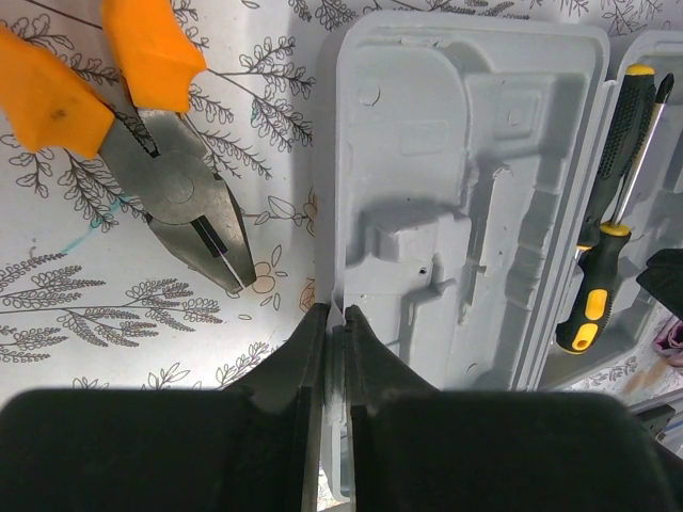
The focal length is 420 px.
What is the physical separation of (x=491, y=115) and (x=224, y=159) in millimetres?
103

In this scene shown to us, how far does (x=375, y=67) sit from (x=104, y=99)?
0.080 m

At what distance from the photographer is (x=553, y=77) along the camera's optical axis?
164mm

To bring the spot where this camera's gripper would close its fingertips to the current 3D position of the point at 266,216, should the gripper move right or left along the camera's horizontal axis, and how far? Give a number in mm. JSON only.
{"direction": "left", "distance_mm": 23}

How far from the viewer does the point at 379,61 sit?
13.3cm

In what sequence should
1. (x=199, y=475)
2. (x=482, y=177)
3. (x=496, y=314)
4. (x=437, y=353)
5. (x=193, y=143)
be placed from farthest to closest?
1. (x=496, y=314)
2. (x=437, y=353)
3. (x=482, y=177)
4. (x=193, y=143)
5. (x=199, y=475)

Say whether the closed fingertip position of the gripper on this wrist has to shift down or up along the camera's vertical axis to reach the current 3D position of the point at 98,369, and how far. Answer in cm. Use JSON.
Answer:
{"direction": "down", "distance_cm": 1.8}

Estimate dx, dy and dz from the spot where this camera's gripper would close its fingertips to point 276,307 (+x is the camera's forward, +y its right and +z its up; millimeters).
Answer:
(13, -22, 1)

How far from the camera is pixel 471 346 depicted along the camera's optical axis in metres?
0.217

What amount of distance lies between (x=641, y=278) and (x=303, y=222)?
18.0 cm

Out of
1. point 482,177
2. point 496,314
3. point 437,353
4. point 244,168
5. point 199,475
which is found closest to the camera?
point 199,475

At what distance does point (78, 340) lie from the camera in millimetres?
131

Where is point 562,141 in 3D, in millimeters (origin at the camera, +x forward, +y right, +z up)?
(175, 93, 51)

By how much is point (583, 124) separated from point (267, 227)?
13.4cm

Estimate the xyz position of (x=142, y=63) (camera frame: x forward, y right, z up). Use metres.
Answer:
(0.093, -0.046, 0.045)

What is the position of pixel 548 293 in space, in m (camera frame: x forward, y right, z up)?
(0.203, 0.100, -0.016)

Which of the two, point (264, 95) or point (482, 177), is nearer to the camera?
point (264, 95)

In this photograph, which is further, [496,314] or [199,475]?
[496,314]

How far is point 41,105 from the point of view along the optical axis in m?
0.088

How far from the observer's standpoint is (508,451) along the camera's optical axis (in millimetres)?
31

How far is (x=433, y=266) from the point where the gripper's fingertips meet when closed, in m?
0.049

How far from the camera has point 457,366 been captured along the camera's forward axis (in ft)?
0.718

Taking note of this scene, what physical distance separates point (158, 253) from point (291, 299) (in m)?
0.053

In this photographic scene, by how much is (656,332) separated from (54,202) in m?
0.444

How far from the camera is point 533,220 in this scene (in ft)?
0.633

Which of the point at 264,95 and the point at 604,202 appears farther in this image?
the point at 604,202

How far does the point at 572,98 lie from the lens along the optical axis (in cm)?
16.7
